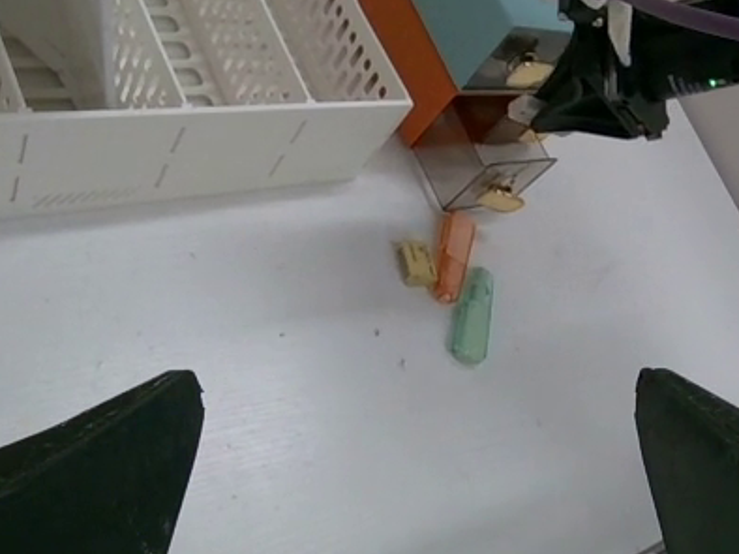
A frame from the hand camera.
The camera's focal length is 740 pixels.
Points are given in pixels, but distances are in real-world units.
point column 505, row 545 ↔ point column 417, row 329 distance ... 6.3 in
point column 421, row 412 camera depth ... 19.4 in
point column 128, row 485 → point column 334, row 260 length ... 15.8 in
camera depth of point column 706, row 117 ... 34.8 in
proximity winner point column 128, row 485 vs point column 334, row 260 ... point column 128, row 485
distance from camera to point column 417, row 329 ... 20.6 in
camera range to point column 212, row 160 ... 18.0 in
